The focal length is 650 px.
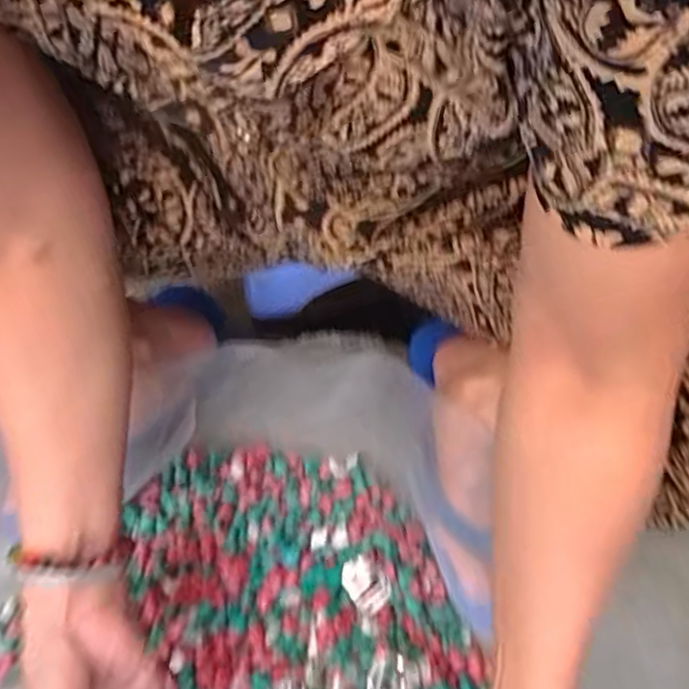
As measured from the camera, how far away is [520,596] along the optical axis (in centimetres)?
31.0

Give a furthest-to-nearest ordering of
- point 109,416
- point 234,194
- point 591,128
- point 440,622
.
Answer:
point 440,622 > point 234,194 > point 109,416 > point 591,128

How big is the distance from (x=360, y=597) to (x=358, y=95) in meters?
0.389

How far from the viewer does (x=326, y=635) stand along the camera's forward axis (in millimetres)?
497

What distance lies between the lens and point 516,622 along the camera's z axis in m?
0.315

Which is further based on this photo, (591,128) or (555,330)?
(555,330)

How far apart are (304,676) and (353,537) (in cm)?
11.0

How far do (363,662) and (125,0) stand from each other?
0.463 m

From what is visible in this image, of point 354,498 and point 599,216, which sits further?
point 354,498

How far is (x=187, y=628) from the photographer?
1.608 feet

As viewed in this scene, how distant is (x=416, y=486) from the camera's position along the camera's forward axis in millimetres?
539

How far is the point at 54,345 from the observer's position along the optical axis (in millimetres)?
343

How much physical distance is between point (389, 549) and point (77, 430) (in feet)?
0.920

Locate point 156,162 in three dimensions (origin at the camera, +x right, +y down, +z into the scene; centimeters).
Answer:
(-11.0, -10.7, 38.6)

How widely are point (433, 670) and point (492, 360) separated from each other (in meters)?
0.247

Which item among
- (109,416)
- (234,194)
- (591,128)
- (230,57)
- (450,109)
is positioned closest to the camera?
(591,128)

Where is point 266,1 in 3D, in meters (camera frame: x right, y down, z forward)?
(-0.021, -0.092, 0.177)

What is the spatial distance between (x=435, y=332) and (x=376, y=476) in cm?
13.5

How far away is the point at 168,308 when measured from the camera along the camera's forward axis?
21.21 inches

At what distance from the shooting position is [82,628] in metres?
0.376

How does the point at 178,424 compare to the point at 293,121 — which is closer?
the point at 293,121

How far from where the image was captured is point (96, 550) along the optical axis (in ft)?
1.246

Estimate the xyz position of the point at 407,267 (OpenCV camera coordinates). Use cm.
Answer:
(4.1, -5.0, 42.5)
